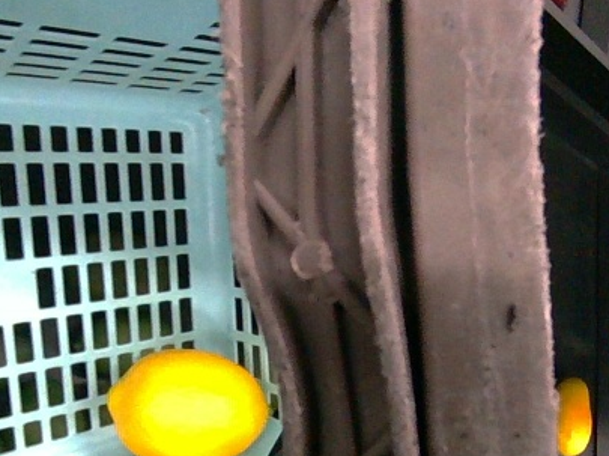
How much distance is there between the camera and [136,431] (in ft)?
0.99

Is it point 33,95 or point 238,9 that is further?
point 33,95

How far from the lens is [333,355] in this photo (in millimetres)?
76

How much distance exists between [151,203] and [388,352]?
0.30 meters

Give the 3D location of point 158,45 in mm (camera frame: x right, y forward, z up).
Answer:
(-62, 266, 77)

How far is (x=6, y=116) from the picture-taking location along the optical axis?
304 mm

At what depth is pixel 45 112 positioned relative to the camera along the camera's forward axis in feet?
1.03

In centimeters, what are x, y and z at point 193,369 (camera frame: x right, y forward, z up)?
(-5.9, 31.6, -7.6)

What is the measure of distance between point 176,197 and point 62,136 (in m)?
0.07

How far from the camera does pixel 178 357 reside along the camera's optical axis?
12.65 inches

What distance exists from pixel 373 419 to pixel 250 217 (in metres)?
0.03

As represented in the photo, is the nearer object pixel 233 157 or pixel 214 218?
pixel 233 157

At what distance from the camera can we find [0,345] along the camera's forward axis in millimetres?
305

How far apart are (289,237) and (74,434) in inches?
11.78

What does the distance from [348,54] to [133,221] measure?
0.953 ft

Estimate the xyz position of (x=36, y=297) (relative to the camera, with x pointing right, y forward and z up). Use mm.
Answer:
(-142, 316, -37)

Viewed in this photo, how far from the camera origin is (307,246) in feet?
0.25

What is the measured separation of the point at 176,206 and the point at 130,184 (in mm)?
31

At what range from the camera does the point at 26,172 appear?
31.2cm

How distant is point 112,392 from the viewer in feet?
1.04

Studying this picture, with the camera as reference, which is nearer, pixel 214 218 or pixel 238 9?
pixel 238 9
